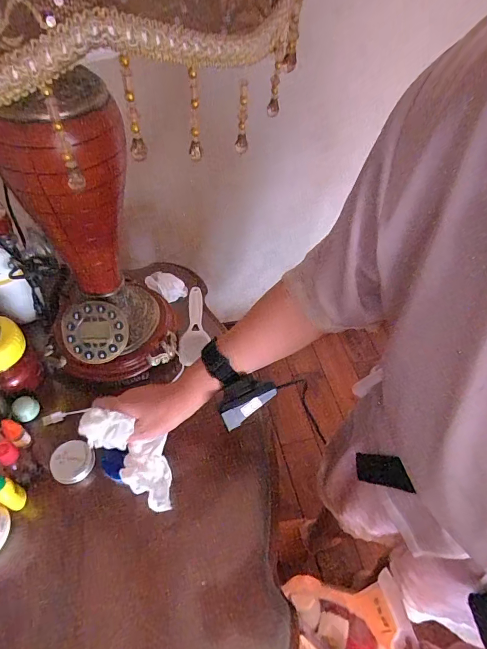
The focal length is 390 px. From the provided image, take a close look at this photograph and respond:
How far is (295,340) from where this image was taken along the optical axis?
450 millimetres

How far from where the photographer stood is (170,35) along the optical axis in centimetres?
18.0

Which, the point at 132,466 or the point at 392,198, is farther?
the point at 132,466

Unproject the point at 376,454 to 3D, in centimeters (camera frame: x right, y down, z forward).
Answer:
(15.2, 14.9, 44.3)

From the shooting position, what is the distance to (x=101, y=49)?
167mm

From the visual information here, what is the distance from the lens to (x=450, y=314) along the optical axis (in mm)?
246

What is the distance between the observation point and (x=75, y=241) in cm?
43.6

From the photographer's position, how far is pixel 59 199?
381 mm

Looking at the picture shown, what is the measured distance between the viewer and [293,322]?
437mm

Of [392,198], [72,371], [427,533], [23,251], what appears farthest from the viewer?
[72,371]

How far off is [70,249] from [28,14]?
317 mm

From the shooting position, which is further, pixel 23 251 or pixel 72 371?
pixel 72 371

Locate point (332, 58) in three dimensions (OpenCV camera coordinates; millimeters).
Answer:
(187, -556, 808)

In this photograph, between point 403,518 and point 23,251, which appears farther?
point 23,251

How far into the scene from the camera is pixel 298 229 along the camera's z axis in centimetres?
126.2

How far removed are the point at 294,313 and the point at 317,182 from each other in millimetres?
830

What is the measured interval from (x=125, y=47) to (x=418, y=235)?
0.20 m

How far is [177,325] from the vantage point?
0.64 m

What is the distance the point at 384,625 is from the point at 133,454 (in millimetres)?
368

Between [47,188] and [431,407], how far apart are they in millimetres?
385

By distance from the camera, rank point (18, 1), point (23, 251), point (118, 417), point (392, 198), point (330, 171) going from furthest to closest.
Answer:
point (330, 171) > point (23, 251) > point (118, 417) > point (392, 198) > point (18, 1)

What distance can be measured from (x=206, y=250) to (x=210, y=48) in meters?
0.99

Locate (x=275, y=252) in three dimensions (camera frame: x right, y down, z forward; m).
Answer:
(0.108, -0.242, 1.303)
